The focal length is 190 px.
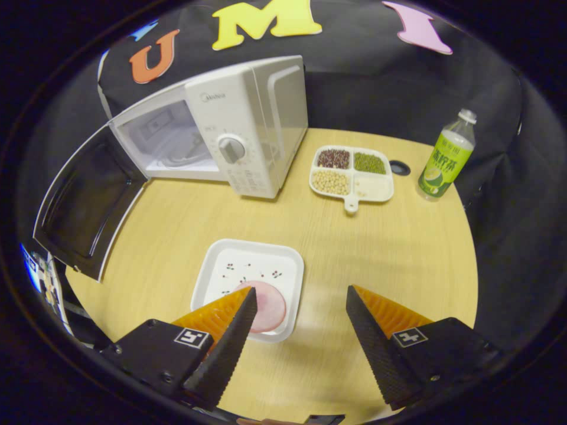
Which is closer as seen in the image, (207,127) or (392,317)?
(392,317)

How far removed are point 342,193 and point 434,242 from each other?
18.1cm

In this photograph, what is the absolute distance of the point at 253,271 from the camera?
0.784 ft

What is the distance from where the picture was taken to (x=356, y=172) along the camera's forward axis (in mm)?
310

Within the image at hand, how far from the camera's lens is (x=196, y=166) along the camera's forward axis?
0.333 metres

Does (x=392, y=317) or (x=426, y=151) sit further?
(x=426, y=151)

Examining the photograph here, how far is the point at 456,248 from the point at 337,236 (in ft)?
0.717

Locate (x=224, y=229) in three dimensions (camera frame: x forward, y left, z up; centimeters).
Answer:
(28.7, 9.4, -3.1)

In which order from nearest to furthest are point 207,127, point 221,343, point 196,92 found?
point 221,343 < point 196,92 < point 207,127

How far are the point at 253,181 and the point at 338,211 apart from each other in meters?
0.136

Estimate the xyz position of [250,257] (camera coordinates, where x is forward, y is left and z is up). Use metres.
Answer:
(0.251, 0.046, -0.070)

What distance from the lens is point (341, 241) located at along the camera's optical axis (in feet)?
0.825

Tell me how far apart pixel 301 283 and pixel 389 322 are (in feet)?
0.472

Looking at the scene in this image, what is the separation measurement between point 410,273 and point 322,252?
5.26 inches

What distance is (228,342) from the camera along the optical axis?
0.073 m

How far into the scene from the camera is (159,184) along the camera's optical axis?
0.386m

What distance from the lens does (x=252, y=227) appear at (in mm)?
284

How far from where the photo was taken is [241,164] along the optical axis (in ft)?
0.785

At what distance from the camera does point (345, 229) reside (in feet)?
0.854

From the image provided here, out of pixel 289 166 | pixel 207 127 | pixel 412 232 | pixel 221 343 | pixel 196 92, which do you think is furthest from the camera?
pixel 289 166

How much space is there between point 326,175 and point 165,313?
1.221 ft

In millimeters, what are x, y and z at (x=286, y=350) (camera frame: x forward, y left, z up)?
(171, 0, -188)

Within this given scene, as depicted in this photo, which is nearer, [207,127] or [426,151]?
[207,127]
